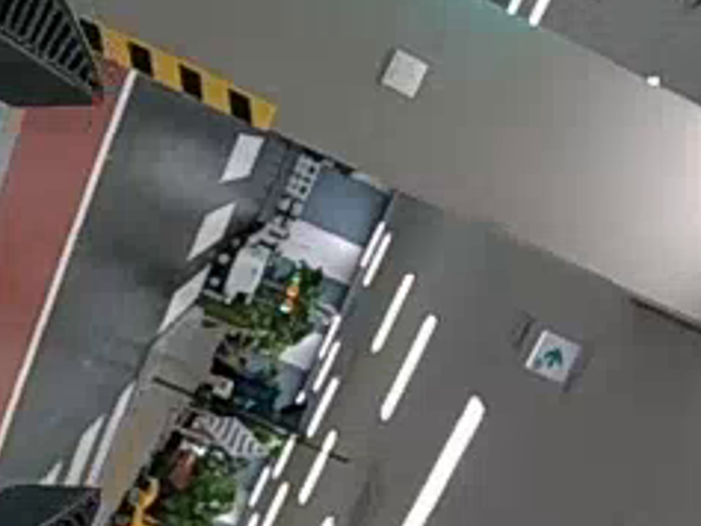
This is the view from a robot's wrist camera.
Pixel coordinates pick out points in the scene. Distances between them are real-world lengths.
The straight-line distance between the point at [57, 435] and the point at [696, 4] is 517 cm.
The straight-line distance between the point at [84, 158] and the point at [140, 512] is 781 cm.
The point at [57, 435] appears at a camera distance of 460 cm.
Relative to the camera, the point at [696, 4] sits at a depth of 400 cm.
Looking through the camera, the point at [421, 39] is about 221 cm away.
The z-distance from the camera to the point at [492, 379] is 452 cm.
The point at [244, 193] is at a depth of 927 cm.
